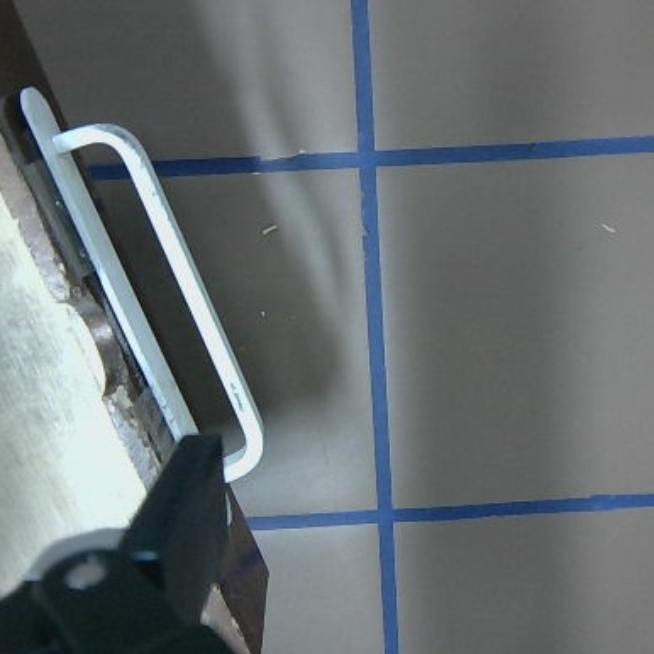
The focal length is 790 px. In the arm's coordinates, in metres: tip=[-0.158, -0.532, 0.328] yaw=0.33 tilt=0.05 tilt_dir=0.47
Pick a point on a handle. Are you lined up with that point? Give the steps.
Handle: pixel (55, 143)
Where the gripper would land: (410, 212)
Error right in the picture ≈ -0.146 m
Error up in the picture ≈ 0.053 m
Picture right, in the arm's axes = (cos(yaw), sin(yaw)) = (cos(0.33), sin(0.33)) = (0.946, 0.324)
Picture up, in the arm's axes = (-sin(yaw), cos(yaw)) = (-0.324, 0.946)
Move = error right × picture right + error up × picture up = -0.146 × (0.946, 0.324) + 0.053 × (-0.324, 0.946) = (-0.155, 0.003) m
New position = tip + move = (-0.158, -0.532) + (-0.155, 0.003) = (-0.313, -0.529) m
Length of the move = √((-0.155)² + 0.003²) = 0.155 m
Lined up (within 0.02 m)? 0.155 ≥ 0.02, so no
